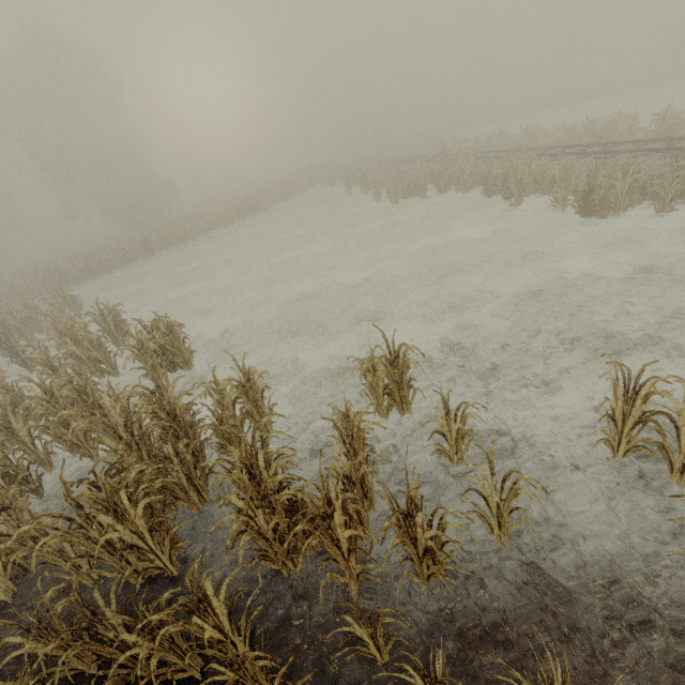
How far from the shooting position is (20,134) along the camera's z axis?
107ft

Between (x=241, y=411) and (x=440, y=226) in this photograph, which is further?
(x=440, y=226)

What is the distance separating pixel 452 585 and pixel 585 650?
3.93 ft

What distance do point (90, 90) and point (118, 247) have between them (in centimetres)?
1919

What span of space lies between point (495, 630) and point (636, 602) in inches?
53.7

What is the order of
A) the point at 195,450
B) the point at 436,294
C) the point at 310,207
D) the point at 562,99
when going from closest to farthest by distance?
the point at 195,450, the point at 436,294, the point at 310,207, the point at 562,99

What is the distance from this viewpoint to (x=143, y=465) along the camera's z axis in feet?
15.2

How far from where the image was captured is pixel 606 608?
3.29m

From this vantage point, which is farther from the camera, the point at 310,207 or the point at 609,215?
the point at 310,207

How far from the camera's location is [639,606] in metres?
3.24

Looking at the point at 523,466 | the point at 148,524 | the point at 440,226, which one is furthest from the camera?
the point at 440,226

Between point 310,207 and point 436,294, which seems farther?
point 310,207

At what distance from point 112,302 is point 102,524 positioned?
1762 cm

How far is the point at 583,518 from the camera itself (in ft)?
13.1

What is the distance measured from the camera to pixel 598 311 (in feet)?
24.2

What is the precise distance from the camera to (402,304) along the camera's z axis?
10047 millimetres

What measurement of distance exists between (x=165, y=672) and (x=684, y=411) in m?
5.92
